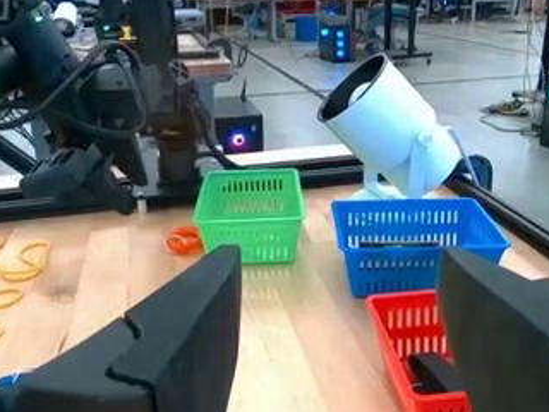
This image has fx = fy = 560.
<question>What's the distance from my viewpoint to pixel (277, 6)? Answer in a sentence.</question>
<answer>It's 498 centimeters away.</answer>
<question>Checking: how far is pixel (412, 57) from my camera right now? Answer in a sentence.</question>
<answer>Its depth is about 504 centimeters.</answer>
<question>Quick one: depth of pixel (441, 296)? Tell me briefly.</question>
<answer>Depth: 11 centimeters.</answer>
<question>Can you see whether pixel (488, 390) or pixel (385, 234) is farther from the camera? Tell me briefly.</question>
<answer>pixel (385, 234)</answer>
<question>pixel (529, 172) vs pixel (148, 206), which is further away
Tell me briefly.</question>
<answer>Pixel (529, 172), I'd say.</answer>
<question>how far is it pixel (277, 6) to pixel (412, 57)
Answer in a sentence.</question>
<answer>I get 133 centimeters.</answer>
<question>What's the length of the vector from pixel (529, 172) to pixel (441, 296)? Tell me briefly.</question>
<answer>Around 344 centimeters, point to point.</answer>
